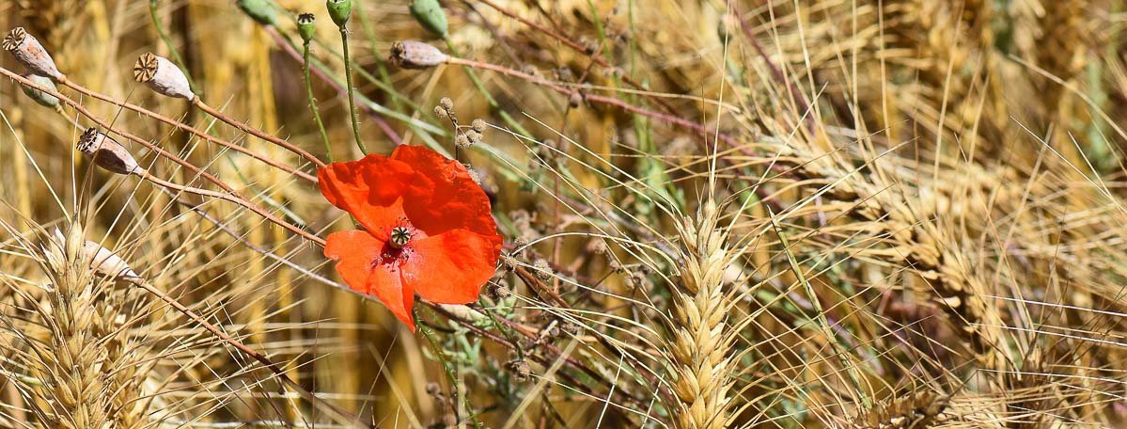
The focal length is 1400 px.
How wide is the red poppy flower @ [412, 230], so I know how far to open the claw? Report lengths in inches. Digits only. 2.5
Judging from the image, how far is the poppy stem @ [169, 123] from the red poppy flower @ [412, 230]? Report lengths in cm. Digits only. 8.4
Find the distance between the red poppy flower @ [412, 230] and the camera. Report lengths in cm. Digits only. 46.4
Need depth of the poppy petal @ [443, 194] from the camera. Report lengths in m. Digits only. 0.453
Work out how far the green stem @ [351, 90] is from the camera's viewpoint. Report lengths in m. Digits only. 0.444
